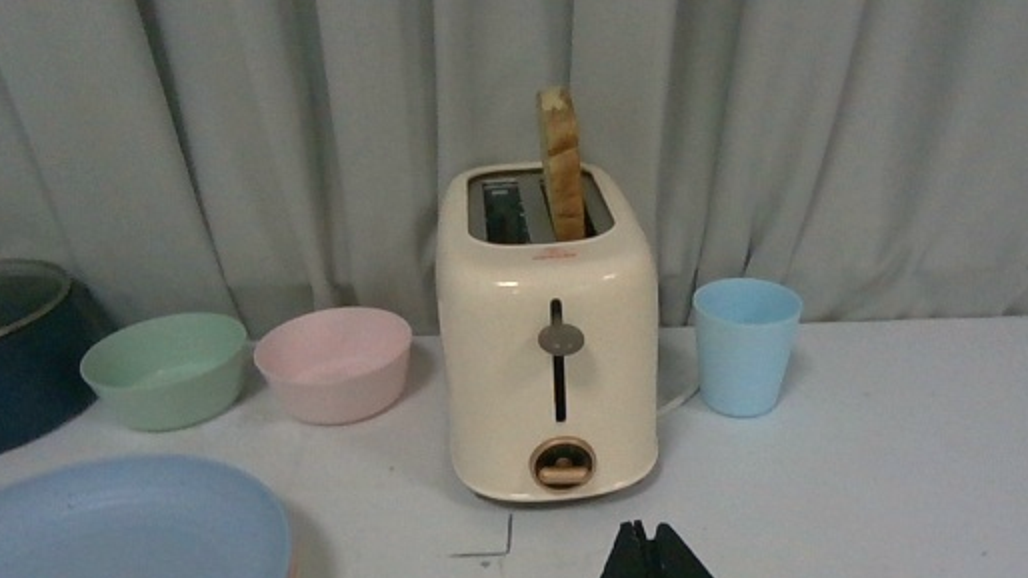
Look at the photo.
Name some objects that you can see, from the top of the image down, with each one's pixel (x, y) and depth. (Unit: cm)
1. bread slice: [559, 125]; 47.3 cm
2. light blue cup: [745, 329]; 54.7 cm
3. cream toaster: [551, 347]; 41.5 cm
4. pink bowl: [323, 367]; 65.4 cm
5. green bowl: [173, 371]; 65.7 cm

